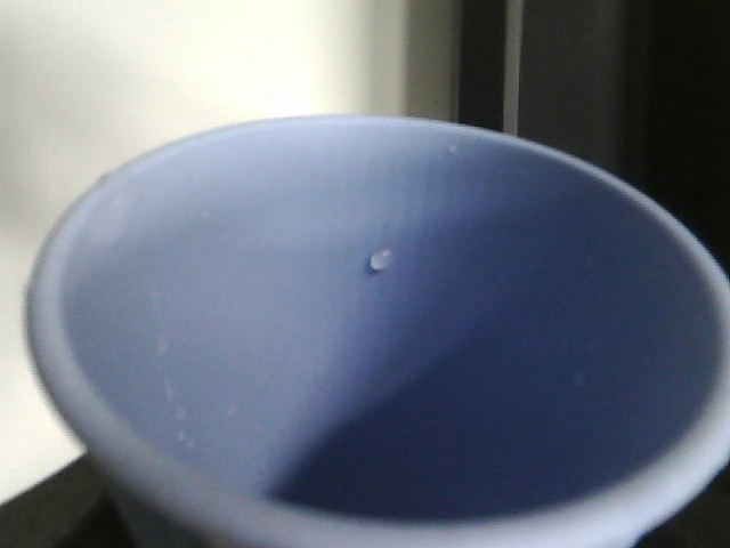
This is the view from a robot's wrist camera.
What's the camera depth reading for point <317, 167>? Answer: 10.4 centimetres
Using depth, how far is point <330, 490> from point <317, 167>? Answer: 6.3 centimetres
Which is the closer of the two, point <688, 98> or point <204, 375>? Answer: point <204, 375>
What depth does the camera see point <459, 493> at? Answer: 8.3 centimetres
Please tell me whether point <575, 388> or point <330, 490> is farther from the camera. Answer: point <330, 490>
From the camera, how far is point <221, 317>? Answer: 10.0 centimetres
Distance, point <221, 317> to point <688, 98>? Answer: 27.7 centimetres
